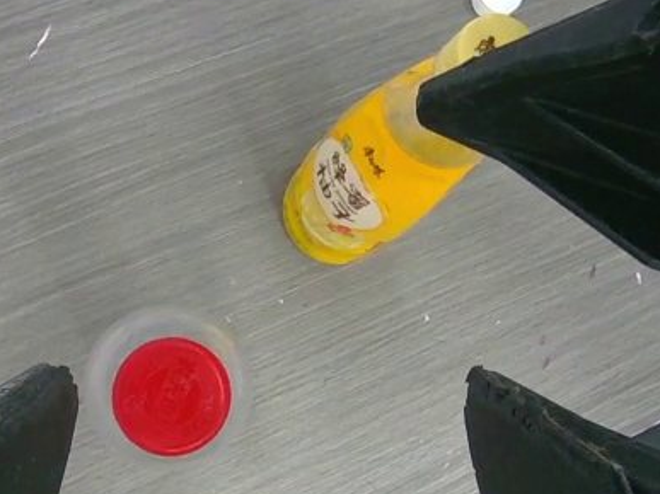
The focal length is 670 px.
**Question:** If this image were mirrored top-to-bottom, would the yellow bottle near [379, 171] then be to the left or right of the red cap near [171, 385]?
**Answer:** Right.

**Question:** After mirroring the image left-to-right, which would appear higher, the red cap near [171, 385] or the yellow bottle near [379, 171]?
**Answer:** The yellow bottle.

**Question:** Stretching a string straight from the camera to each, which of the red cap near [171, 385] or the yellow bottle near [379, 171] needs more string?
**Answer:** The yellow bottle.

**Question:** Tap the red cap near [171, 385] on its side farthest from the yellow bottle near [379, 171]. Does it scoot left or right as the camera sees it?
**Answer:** Right.

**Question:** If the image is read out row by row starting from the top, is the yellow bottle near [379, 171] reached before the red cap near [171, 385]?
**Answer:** Yes.

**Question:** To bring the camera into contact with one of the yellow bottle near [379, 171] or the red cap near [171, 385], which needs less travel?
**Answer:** The red cap.

